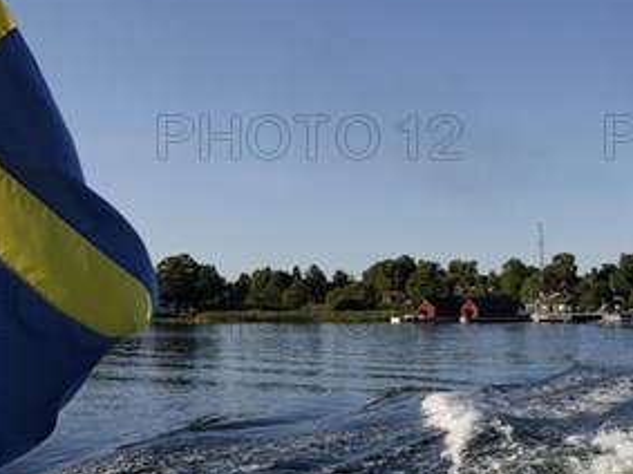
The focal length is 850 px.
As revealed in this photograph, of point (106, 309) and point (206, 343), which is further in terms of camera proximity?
point (206, 343)

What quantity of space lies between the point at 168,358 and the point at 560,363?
19976 millimetres

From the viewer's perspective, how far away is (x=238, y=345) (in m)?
59.9

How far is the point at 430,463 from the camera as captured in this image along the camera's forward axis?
1289 cm

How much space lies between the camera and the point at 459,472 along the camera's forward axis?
38.4 ft

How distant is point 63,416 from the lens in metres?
22.2

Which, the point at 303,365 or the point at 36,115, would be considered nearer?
the point at 36,115

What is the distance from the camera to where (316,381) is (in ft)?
104

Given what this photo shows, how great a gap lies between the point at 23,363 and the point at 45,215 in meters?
0.94

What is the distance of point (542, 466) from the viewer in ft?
37.7

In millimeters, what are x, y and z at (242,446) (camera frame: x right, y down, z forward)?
(-1312, 3790, 15809)

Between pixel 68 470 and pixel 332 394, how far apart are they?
13361 mm

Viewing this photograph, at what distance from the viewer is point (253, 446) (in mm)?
15771

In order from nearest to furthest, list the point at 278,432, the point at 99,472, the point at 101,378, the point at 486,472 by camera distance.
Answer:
the point at 486,472
the point at 99,472
the point at 278,432
the point at 101,378

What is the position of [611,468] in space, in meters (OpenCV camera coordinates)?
(3.71, 2.90, 10.60)

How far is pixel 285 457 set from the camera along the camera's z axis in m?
14.3

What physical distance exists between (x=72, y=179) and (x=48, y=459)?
11.5 m

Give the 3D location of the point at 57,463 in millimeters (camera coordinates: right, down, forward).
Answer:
(-4445, 3907, 15268)

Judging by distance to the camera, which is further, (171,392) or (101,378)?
(101,378)

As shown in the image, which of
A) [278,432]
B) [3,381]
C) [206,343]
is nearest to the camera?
[3,381]

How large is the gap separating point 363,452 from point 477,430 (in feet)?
6.67

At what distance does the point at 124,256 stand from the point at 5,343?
0.88m

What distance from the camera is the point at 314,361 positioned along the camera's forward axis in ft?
140
